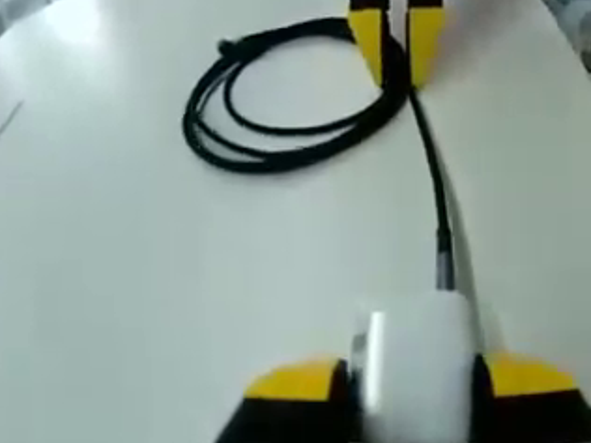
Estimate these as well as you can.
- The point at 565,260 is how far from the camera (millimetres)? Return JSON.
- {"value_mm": 132}
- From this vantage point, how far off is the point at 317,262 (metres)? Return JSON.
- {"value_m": 0.167}
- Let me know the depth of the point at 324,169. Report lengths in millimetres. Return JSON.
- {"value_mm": 195}
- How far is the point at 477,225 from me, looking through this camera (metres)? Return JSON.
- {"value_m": 0.154}
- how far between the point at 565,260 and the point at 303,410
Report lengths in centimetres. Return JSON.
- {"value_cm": 11.9}
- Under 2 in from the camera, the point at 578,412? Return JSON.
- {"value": false}
